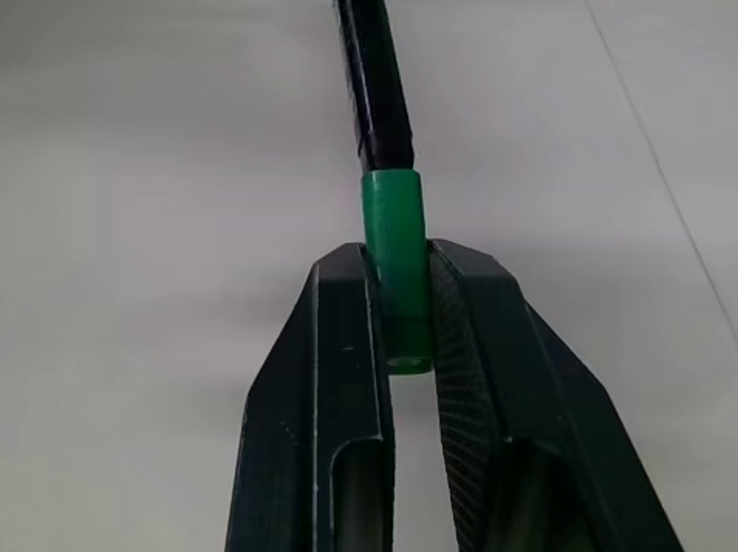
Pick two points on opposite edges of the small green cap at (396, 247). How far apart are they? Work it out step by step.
Physical size ≈ 3.2 cm
Endpoints: (390, 171), (406, 372)
Size in the image = √((406 - 390)² + (372 - 171)²) = 202 px
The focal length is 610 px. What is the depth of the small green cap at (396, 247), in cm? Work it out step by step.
Distance = focal length × physical size / size in the image = 610 × 3.2 / 202 = 9.7 cm
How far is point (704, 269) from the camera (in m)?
0.272
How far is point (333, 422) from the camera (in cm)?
6.1
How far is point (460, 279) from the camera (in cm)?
7.7
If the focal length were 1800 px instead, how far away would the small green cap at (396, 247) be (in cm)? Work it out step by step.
Distance = focal length × physical size / size in the image = 1800 × 3.2 / 202 = 28.5 cm
